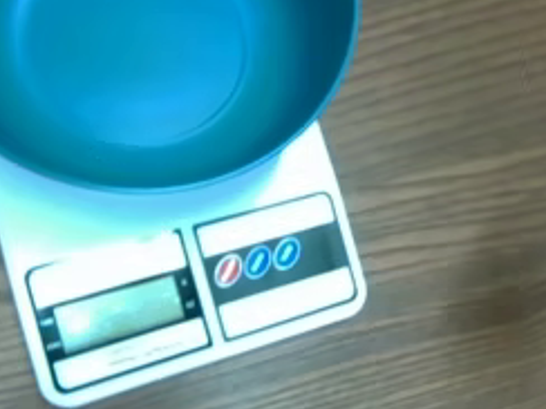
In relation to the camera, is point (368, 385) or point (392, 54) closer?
point (368, 385)

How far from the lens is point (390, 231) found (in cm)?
38.1

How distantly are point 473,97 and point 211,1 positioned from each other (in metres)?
0.157

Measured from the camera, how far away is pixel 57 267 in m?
0.329

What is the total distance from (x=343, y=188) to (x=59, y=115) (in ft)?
0.463

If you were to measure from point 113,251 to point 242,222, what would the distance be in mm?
59

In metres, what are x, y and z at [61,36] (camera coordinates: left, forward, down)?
(0.091, 0.338, -0.074)

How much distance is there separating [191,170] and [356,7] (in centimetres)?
10.1

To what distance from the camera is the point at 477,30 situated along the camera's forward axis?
0.418 meters

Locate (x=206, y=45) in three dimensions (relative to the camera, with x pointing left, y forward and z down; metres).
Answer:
(0.030, 0.353, -0.075)

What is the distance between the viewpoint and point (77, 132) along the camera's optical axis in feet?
1.098

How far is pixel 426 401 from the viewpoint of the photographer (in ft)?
1.195

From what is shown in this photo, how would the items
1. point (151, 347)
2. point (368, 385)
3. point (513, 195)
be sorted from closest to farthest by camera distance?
1. point (151, 347)
2. point (368, 385)
3. point (513, 195)

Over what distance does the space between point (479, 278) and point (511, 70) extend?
127mm

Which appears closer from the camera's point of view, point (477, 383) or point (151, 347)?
point (151, 347)

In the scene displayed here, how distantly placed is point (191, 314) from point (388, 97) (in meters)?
0.159

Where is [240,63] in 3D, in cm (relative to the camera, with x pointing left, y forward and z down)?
(1.4, 35.5, -6.7)

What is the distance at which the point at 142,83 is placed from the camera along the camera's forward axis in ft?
1.131

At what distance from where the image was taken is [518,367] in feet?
1.232

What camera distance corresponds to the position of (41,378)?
324mm

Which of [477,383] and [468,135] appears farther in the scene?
[468,135]

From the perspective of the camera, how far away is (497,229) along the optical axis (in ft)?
1.283

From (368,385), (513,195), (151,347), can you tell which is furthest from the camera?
(513,195)
